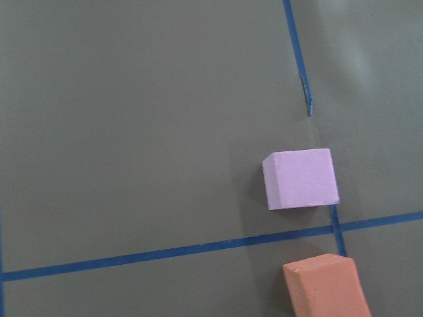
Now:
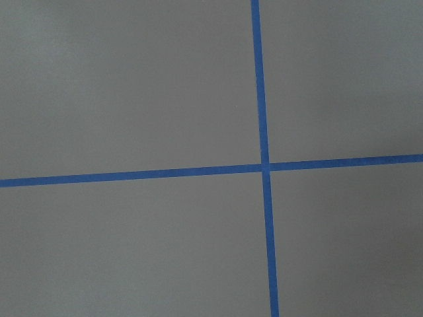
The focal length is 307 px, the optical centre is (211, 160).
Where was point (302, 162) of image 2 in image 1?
[33, 268]
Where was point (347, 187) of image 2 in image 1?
[83, 293]
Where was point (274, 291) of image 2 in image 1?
out of view
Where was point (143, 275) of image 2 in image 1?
out of view
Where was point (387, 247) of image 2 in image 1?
out of view
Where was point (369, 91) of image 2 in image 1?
[105, 188]
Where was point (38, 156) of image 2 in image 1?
out of view
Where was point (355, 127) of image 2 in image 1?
[90, 227]
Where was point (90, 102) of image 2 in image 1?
out of view
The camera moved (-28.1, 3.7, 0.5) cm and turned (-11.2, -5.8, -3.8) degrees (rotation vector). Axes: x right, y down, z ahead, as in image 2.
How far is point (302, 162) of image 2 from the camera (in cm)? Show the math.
In image 1: (33, 268)
Lens distortion: small
With the camera's turn undone = (33, 268) rotated by (11.2, 5.8, 3.8) degrees = (75, 191)
Parallax in x = 75 − 302 = -227 px
Pixels from centre = 75 − 211 = -136 px
Depth = (focal length × move right − pixels from centre × move ahead) ÷ parallax = (307 × (-28.1) − (-136) × 0.5) ÷ (-227) = (-8626.7 − (-68)) ÷ (-227) = -8558.7 ÷ (-227) = 37.7 cm
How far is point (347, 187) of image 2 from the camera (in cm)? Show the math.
In image 1: (83, 293)
Lens distortion: small
With the camera's turn undone = (83, 293) rotated by (11.2, 5.8, 3.8) degrees = (119, 216)
Parallax in x = 119 − 347 = -228 px
Pixels from centre = 119 − 211 = -92 px
Depth = (focal length × move right − pixels from centre × move ahead) ÷ parallax = (307 × (-28.1) − (-92) × 0.5) ÷ (-228) = (-8626.7 − (-46)) ÷ (-228) = -8580.7 ÷ (-228) = 37.6 cm
